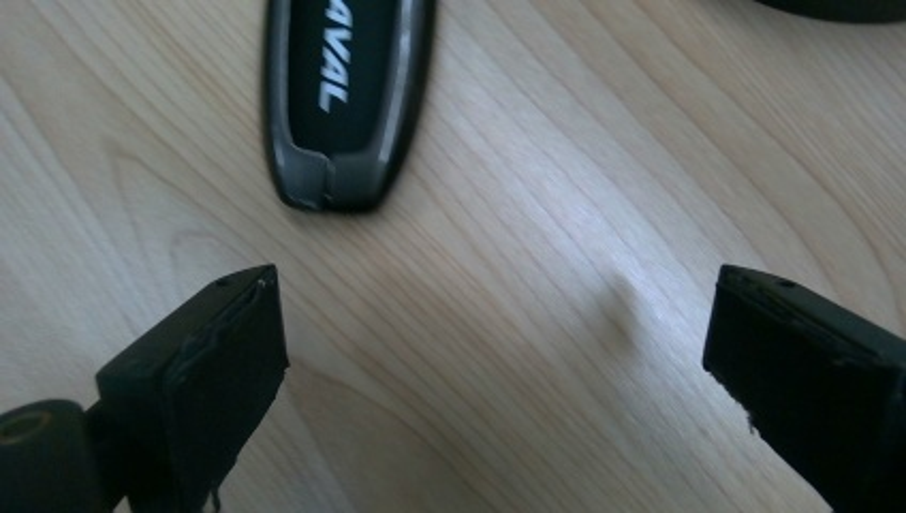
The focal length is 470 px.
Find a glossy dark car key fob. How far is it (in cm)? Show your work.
Pixel: (347, 45)
Opposite edges: (269, 100), (418, 107)
Size in pixels = √((418 - 269)² + (107 - 100)²) = 149 px
Actual size ≈ 3.4 cm
Distance from the camera = focal length · actual size / size in pixels = 470 · 3.4 / 149 = 10.7 cm
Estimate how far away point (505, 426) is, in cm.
11.8
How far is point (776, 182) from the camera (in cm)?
12.2
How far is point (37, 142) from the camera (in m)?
0.125
